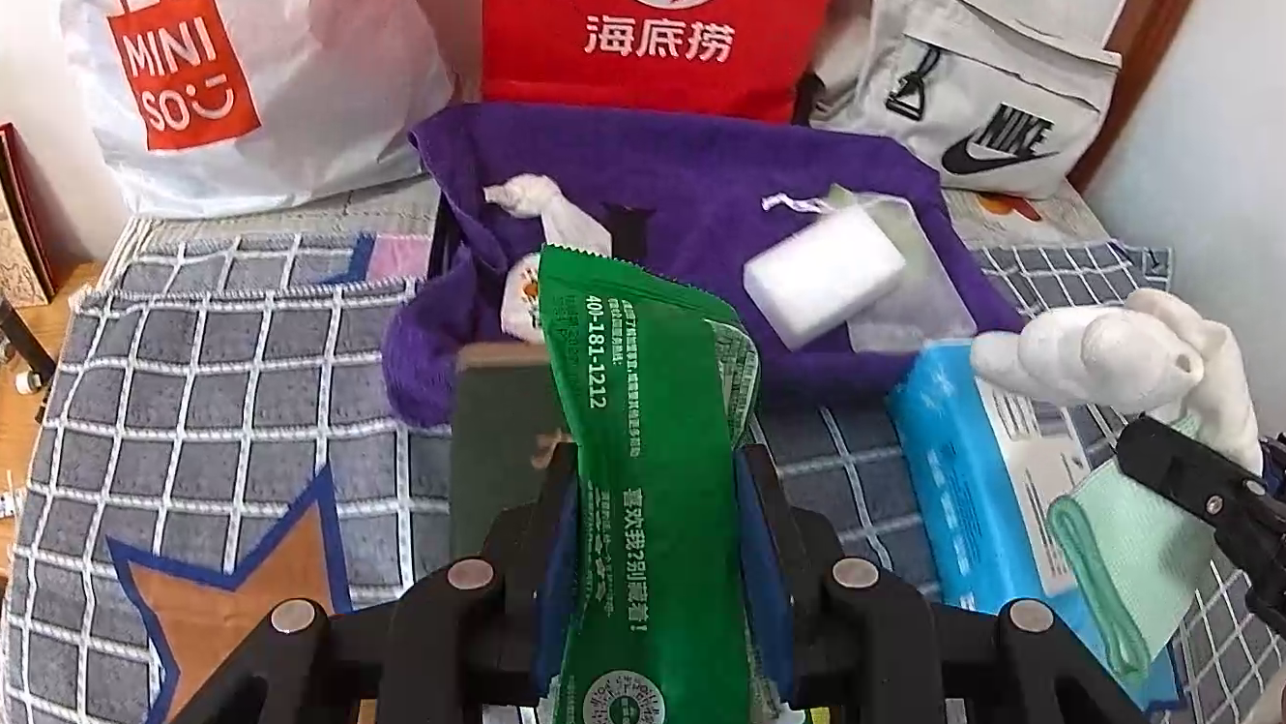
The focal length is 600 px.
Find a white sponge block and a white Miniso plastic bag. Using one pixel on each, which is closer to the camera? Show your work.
White sponge block: at (816, 278), depth ≈ 30.4 cm
White Miniso plastic bag: at (252, 55), depth ≈ 21.8 cm
Comparison: 21.8 < 30.4
Closer to the camera: white Miniso plastic bag
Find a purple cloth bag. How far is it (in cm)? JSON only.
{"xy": [698, 172], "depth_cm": 40.2}
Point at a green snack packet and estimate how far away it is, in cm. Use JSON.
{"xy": [666, 719], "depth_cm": 9.0}
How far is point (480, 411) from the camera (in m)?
0.21
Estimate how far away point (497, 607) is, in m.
0.07
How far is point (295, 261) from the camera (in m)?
0.30
